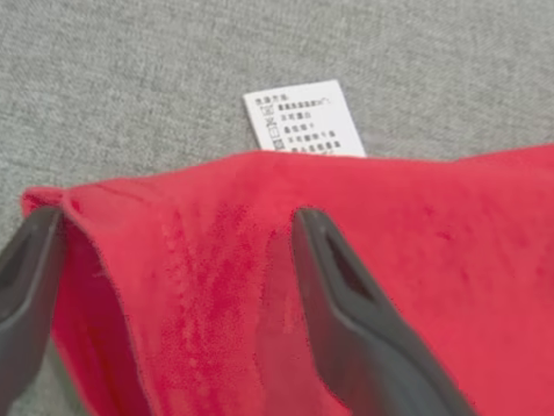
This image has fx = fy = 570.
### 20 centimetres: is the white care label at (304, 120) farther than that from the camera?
no

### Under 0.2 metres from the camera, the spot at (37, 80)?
yes

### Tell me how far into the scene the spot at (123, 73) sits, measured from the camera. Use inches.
The spot at (123, 73) sits about 5.2 inches away.

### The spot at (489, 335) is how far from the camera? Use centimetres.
The depth is 13.6 centimetres.

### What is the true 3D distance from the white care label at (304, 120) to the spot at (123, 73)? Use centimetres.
Just about 4.6 centimetres.

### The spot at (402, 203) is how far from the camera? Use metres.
The depth is 0.133 metres.

